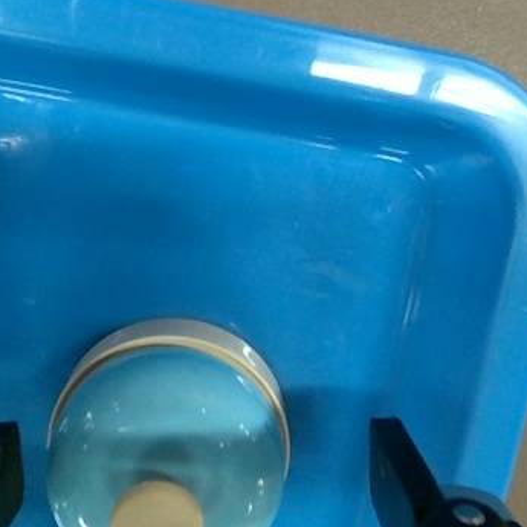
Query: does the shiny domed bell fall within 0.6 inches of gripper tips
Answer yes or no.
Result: No
